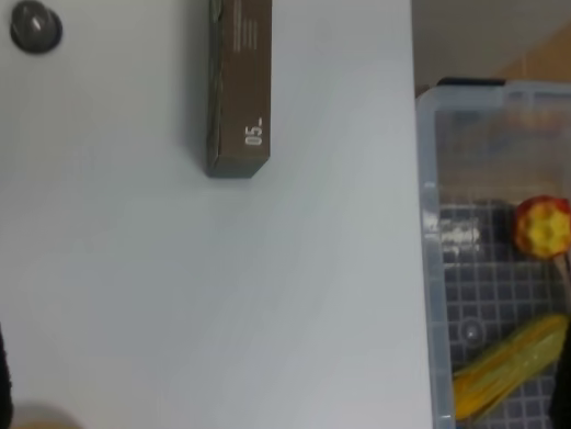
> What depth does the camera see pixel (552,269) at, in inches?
Depth: 29.7 inches.
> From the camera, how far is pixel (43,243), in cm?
Somewhere near 44.6 centimetres.
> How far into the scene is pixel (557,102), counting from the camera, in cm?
Close to 55.1 centimetres.
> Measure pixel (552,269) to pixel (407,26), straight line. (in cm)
Close to 37.2 centimetres.
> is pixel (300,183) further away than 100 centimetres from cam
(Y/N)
N
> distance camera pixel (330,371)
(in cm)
It's 47.8 centimetres away.
